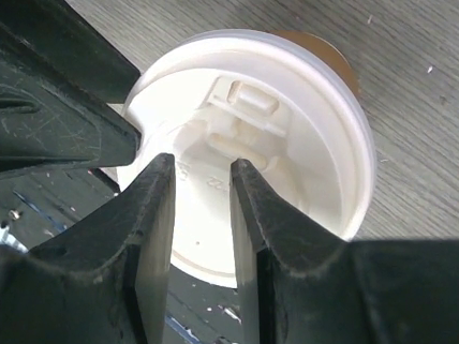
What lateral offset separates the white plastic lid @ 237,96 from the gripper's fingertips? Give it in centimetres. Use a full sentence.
The left/right gap between the gripper fingers and the white plastic lid @ 237,96 measures 1.1 centimetres right.

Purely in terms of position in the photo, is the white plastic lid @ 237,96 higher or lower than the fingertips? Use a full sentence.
The white plastic lid @ 237,96 is higher in the photo.

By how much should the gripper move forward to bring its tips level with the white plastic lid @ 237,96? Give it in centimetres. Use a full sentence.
The forward offset of the white plastic lid @ 237,96 from the gripper's fingertips along the gripper's pointing direction is 0.8 centimetres.

